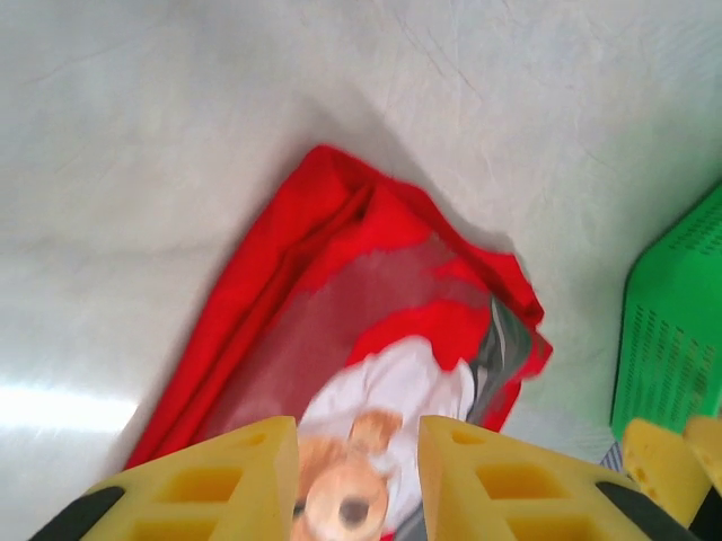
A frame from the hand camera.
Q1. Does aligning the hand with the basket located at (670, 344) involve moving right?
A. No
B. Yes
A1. B

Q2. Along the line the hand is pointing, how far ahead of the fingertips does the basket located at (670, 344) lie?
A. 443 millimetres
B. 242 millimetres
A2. B

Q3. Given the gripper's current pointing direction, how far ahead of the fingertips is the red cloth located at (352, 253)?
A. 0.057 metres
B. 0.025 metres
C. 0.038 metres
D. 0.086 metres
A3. D

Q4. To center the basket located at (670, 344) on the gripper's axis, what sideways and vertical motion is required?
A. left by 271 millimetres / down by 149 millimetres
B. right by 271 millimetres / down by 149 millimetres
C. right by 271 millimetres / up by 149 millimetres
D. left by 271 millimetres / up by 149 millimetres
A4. B

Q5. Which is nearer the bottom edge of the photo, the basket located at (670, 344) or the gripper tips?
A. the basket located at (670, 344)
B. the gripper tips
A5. B

